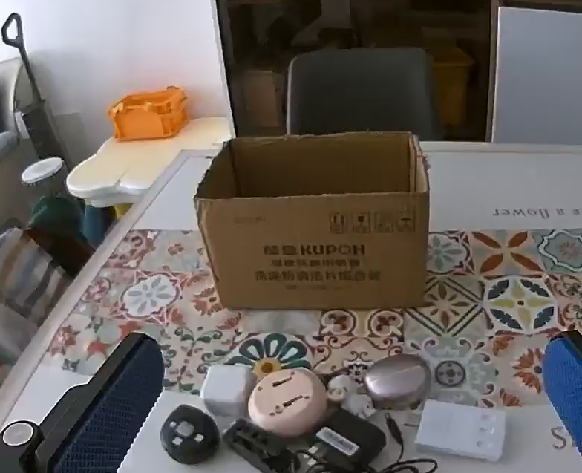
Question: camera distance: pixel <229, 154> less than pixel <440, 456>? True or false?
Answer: False

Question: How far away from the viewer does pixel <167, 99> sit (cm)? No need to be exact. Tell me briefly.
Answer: 167 centimeters or so.

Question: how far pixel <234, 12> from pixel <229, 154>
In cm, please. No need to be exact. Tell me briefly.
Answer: About 98 centimeters.

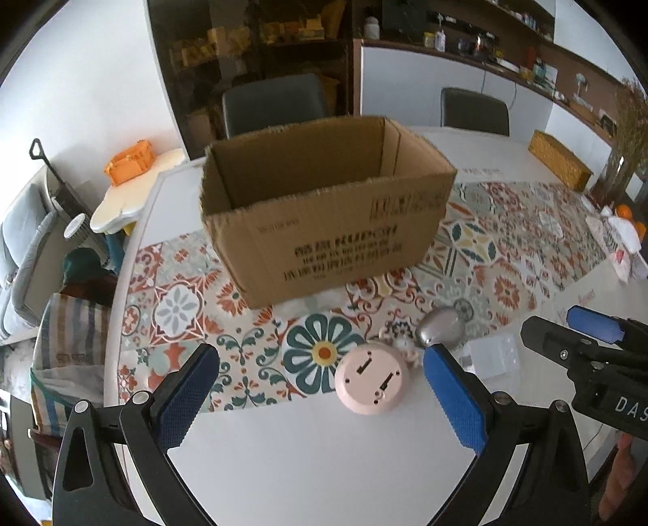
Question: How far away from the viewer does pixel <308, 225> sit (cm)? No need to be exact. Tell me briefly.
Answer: 20 centimeters or so.

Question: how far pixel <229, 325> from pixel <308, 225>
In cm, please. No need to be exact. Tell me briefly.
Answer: About 16 centimeters.

